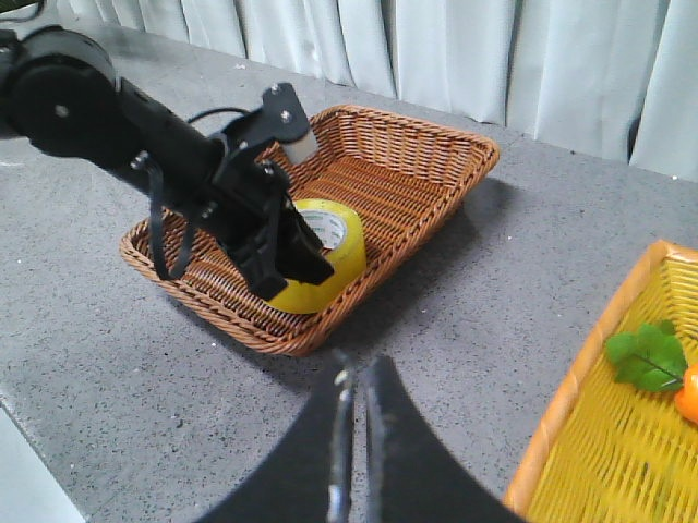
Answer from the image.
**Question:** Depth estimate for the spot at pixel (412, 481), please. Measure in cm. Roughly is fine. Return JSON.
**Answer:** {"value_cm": 7}

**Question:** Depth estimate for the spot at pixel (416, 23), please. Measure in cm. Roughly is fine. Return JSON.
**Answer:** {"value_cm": 70}

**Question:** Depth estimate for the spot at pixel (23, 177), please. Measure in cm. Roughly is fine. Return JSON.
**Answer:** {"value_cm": 76}

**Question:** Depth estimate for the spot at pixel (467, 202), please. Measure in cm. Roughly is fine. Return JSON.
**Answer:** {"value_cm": 59}

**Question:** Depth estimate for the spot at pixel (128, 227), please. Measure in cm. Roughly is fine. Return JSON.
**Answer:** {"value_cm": 64}

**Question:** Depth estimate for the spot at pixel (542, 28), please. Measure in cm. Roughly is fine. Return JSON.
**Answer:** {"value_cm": 61}

